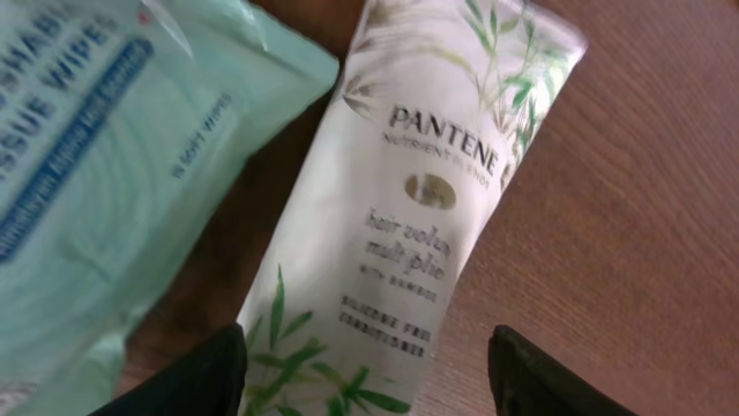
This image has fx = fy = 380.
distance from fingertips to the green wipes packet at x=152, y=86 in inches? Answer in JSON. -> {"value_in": 3.0}
